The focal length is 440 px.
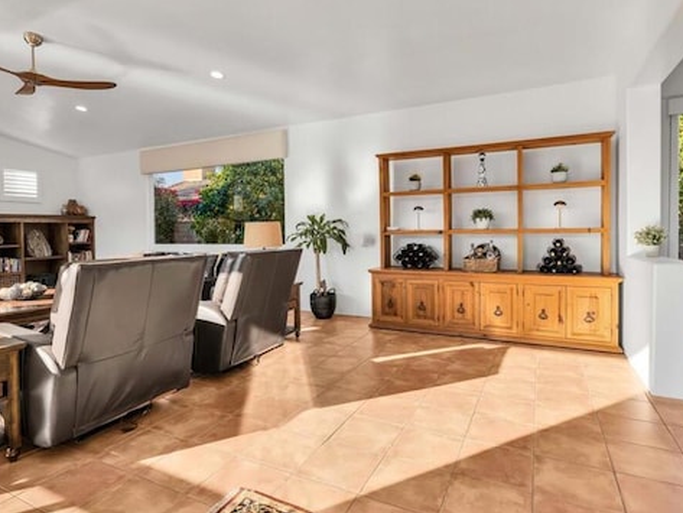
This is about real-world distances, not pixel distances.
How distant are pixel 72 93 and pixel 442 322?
510cm

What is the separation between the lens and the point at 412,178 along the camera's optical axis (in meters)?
5.04

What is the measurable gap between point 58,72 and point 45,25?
1038mm

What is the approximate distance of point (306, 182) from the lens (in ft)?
19.3

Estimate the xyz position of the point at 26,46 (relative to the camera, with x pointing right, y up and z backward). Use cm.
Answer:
(-305, 203, -415)

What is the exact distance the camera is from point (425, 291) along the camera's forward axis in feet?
15.5

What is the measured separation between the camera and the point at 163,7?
3.37 m

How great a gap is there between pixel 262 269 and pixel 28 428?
1754 mm

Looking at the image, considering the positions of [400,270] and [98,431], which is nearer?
[98,431]

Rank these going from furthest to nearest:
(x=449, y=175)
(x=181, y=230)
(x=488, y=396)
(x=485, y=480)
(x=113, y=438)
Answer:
(x=181, y=230) > (x=449, y=175) > (x=488, y=396) > (x=113, y=438) > (x=485, y=480)

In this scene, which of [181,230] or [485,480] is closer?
[485,480]

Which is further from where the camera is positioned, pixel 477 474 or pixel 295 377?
pixel 295 377

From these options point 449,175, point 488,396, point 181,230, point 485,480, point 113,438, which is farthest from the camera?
point 181,230

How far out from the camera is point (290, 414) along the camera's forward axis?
2775 millimetres

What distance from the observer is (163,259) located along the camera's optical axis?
98.7 inches

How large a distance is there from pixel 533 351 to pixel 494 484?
2.32m

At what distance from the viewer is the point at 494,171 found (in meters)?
4.82

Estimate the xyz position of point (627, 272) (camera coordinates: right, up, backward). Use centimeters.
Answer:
(245, -13, -382)

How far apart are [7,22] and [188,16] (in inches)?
65.9

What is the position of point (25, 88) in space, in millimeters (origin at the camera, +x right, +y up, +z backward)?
(-2667, 1414, -3619)

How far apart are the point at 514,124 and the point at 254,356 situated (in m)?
3.56

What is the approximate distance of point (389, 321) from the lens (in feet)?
16.2

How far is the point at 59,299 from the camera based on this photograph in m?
2.17
